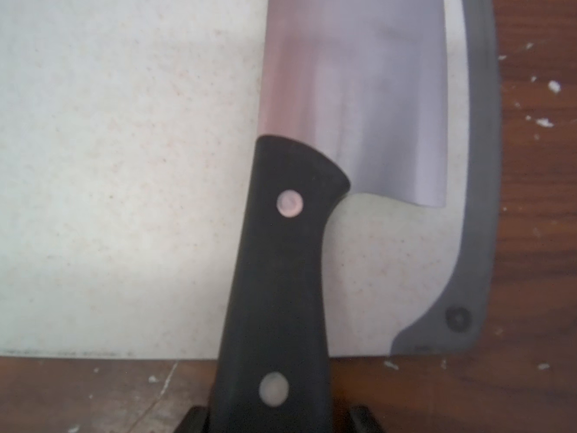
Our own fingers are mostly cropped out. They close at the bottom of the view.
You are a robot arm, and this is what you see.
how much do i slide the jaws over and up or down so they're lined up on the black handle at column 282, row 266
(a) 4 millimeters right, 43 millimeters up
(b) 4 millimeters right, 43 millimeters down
a
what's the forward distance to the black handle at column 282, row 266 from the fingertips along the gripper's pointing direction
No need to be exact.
15 millimeters
